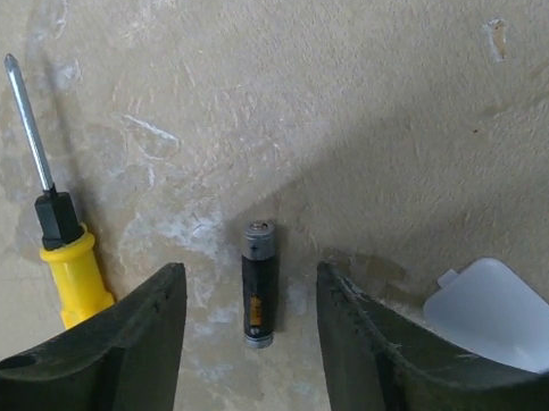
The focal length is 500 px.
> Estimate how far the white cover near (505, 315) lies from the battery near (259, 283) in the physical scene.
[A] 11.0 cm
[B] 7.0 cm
B
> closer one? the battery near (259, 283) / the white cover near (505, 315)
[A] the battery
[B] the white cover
B
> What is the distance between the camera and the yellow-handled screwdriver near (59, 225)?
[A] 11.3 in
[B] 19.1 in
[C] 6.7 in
C
